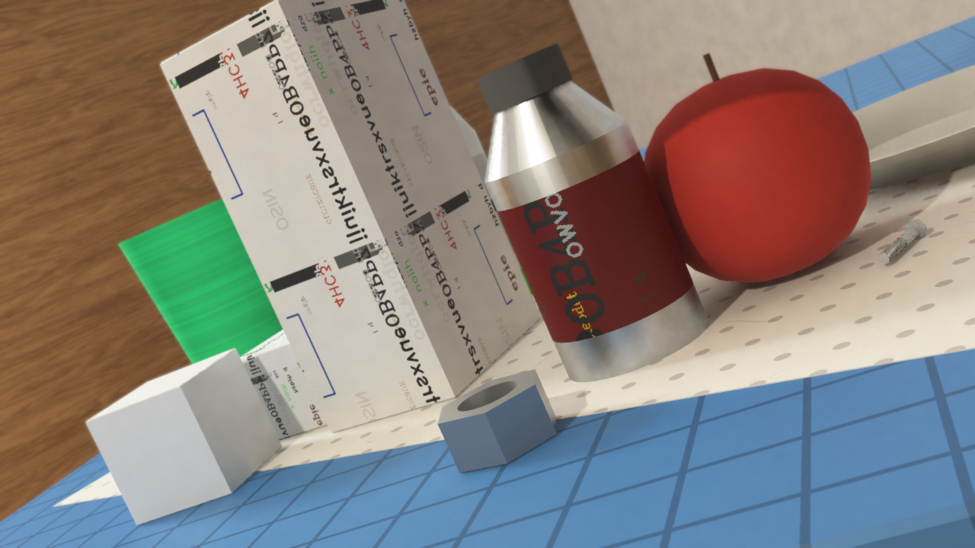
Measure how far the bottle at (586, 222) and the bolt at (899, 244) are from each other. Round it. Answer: About 10 centimetres.
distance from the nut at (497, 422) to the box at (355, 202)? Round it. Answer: About 13 centimetres.
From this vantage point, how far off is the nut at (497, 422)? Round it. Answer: About 34 centimetres.
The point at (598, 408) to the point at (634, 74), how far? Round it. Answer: About 442 centimetres.
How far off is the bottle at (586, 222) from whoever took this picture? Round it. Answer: About 37 centimetres.
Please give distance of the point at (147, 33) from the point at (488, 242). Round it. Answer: About 326 centimetres.
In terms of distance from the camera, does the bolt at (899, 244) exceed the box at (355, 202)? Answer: No.
